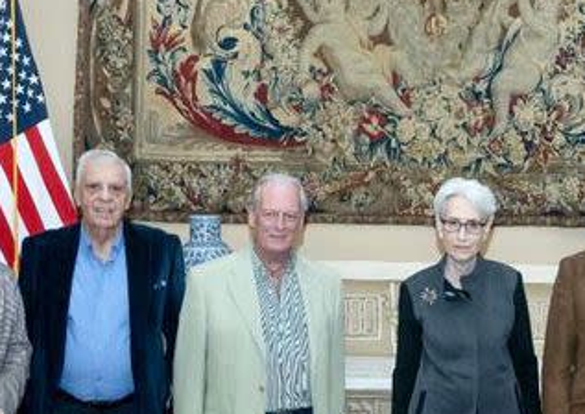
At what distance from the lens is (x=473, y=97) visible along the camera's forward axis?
15.1 feet

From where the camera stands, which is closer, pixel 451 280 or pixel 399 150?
pixel 451 280

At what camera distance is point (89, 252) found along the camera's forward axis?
143 inches

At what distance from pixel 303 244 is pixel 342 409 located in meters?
1.16

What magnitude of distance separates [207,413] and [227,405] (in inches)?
2.9

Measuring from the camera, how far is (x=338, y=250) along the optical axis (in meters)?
4.70

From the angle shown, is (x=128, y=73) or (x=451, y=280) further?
(x=128, y=73)

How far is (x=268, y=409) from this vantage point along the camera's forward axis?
3.53 m

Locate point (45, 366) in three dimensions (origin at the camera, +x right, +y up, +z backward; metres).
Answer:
(-0.73, -0.48, -3.56)

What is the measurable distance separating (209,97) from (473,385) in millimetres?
1854

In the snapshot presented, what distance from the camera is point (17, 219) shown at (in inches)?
177

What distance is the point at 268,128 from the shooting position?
4710 mm

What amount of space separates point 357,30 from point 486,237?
1.43 metres

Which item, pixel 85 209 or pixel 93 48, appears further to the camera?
pixel 93 48

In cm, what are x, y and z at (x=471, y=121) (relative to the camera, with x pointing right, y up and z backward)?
(71, 34, -460)

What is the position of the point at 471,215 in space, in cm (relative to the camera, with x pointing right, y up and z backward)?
(53, -2, -342)

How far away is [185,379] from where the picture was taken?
3.51m

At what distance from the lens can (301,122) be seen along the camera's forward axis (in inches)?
185

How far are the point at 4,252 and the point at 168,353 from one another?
1078mm

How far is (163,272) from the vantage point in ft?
11.9

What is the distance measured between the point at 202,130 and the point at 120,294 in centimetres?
129
